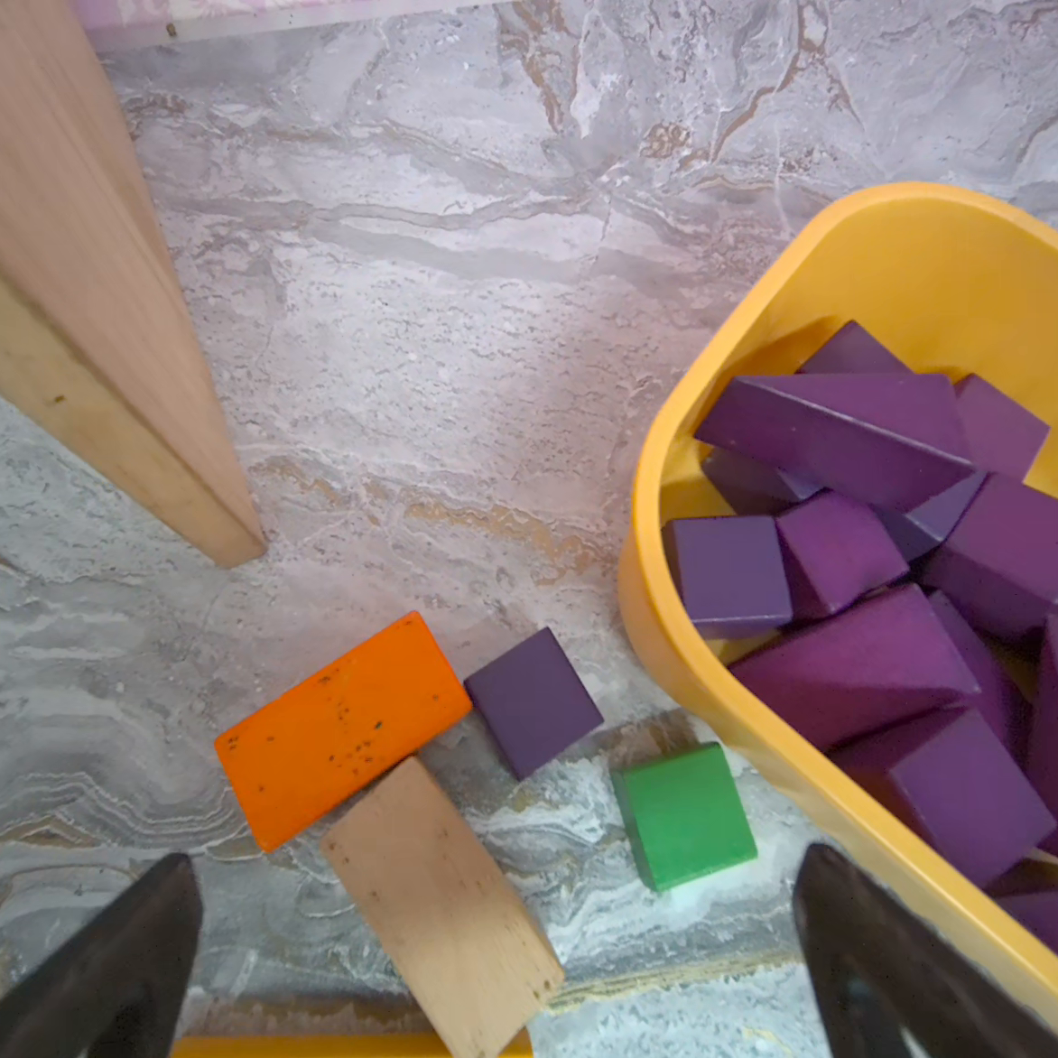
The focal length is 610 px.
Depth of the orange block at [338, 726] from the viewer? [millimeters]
154 mm
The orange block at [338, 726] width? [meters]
0.03 m
